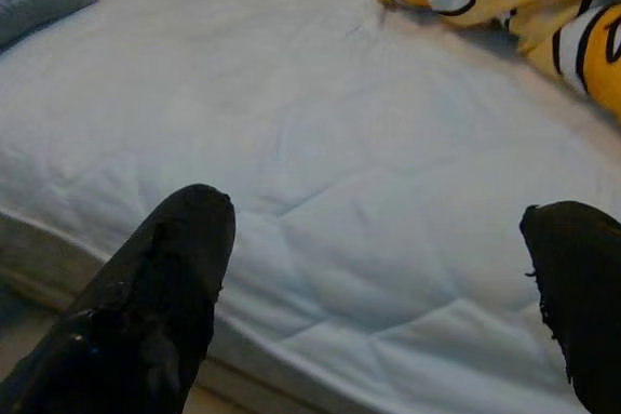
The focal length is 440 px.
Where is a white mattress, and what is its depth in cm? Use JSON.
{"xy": [380, 143], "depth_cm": 35.2}
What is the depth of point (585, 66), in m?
0.297
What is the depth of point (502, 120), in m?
0.330
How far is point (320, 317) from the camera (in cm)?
32.9
